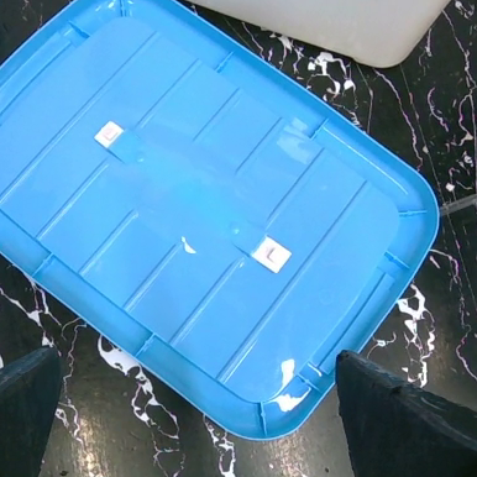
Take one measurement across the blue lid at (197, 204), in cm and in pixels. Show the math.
Physical span ≈ 34.3 cm
Endpoints: (10, 59), (368, 337)
Span in the image = √((368 − 10)² + (337 − 59)²) = 453 px
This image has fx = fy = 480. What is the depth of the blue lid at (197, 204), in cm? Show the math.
Distance = focal length × physical span ÷ span in the image = 480 × 34.3 ÷ 453 = 36.3 cm
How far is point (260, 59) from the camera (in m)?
0.374
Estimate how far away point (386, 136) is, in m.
0.387
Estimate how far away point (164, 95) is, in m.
0.378
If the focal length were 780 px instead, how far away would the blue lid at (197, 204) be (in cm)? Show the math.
Distance = focal length × physical span ÷ span in the image = 780 × 34.3 ÷ 453 = 59.1 cm
